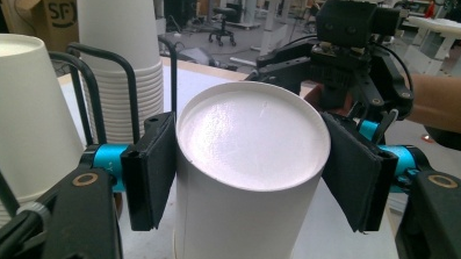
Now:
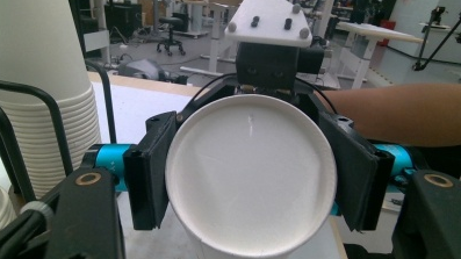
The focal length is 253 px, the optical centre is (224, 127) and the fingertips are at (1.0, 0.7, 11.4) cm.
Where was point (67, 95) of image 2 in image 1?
[142, 66]
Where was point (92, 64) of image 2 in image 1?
[162, 40]
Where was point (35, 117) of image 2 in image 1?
[114, 84]
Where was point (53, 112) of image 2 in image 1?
[130, 79]
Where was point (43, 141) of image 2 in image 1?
[119, 106]
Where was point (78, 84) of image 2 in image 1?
[151, 56]
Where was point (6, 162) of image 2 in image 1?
[86, 123]
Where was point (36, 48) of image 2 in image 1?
[120, 18]
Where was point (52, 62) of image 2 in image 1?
[132, 33]
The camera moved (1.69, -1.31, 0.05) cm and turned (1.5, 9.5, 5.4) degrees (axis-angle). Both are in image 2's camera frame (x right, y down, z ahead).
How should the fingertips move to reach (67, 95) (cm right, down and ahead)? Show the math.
Same point in image 1: (142, 66)
Lens distortion: small
Corrected for the turn = (142, 66) rotated by (-1.5, -9.5, -5.4) degrees = (88, 79)
Parallax in x = 88 - 67 = 21 px
Pixels from centre = 88 - 224 = -136 px
Depth = (focal length * move right - pixels from centre * move ahead) / parallax = (253 * 1.69 - (-136) * 0.05) / 21 = (427.57 - (-6.8)) / 21 = 434.37 / 21 = 20.7 cm
Right of the camera = (x - centre x) * depth / focal length = (67 - 224) * 20.7 / 253 = -12.8 cm
Down from the camera = (y - centre y) * depth / focal length = (95 - 127) * 20.7 / 253 = -2.6 cm
From the fingertips = (right, down, depth) - fingertips = (-12.8, -2.6, 20.7) - (1.0, 0.7, 11.4) = (-13.8, -3.3, 9.3) cm
Between the fingers? no
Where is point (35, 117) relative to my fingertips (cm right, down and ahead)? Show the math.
Same point in image 1: (114, 84)
Lens distortion: small, but the point shifts too little to triangulate reliably
Estimated depth ~ 19.6 cm
Right of the camera ~ -14.8 cm
Down from the camera ~ -0.8 cm
From the fingertips = (right, down, depth) - fingertips = (-14.8, -0.8, 19.6) - (1.0, 0.7, 11.4) = (-15.8, -1.5, 8.2) cm
Between the fingers? no
